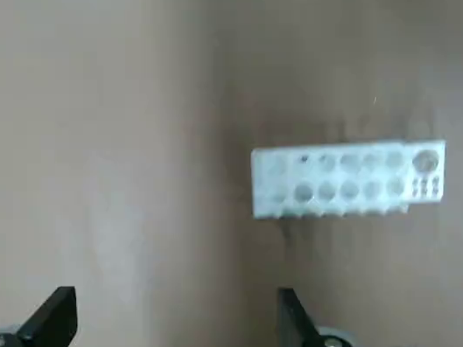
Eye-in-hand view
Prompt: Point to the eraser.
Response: Not in the image

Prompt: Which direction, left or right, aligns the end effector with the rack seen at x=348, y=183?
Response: Right

